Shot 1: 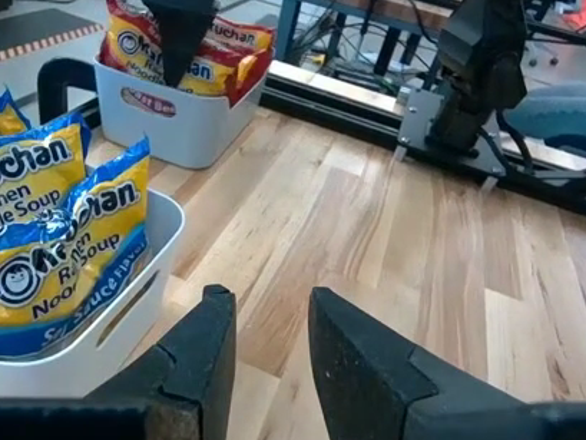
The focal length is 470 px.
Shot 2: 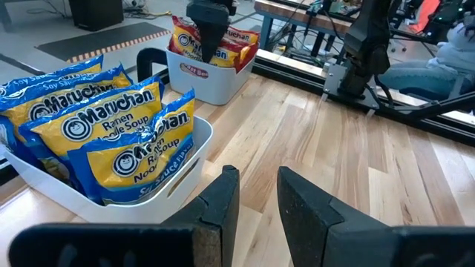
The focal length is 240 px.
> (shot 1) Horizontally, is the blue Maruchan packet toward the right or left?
Left
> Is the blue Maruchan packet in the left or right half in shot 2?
Left
